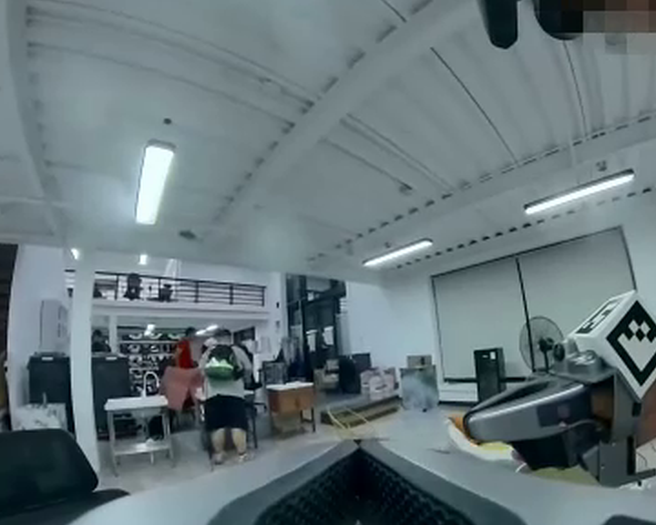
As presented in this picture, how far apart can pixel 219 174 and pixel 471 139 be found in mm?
2286

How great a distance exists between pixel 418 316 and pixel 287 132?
4.353 metres

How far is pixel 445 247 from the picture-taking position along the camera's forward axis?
15.476 feet

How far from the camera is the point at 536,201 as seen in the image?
8.060 feet

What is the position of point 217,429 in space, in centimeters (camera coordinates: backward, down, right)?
(-278.3, 191.7, -134.2)

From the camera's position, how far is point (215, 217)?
3331 mm

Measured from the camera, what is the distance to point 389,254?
13.121ft

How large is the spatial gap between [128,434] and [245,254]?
3006 millimetres

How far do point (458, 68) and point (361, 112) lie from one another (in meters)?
0.733

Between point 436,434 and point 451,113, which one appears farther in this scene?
point 436,434

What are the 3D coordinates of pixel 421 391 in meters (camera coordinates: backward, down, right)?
(-4.547, 2.369, 1.733)

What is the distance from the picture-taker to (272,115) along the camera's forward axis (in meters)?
1.934

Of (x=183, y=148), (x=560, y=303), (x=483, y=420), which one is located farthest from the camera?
(x=560, y=303)

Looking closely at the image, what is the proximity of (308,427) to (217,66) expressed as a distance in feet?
14.754

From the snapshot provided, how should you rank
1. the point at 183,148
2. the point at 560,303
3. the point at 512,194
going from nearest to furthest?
the point at 183,148, the point at 512,194, the point at 560,303

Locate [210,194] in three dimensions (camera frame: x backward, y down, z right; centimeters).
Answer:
(-282.7, -73.6, -123.5)

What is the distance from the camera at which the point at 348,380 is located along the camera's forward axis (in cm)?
563.9

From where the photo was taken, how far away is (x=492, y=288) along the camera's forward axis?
4.285 metres

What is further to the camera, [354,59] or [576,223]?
[576,223]

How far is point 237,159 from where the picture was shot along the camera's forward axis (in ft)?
7.750

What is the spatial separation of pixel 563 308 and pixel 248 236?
4.906m

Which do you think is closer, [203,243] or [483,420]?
[483,420]

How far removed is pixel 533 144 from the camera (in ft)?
6.994
